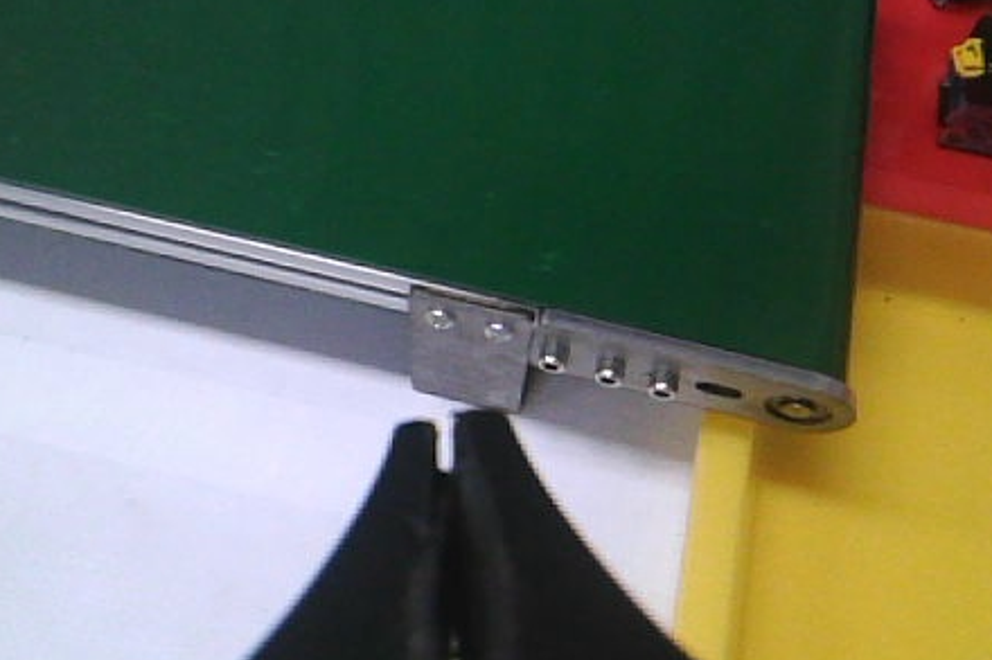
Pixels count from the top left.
Is the yellow tray near [932, 586] right of the claw? Answer yes or no. Answer: Yes.
Based on this camera view, which vertical direction (up or down) moves the gripper toward the yellow tray near [932, 586]? Answer: Down.
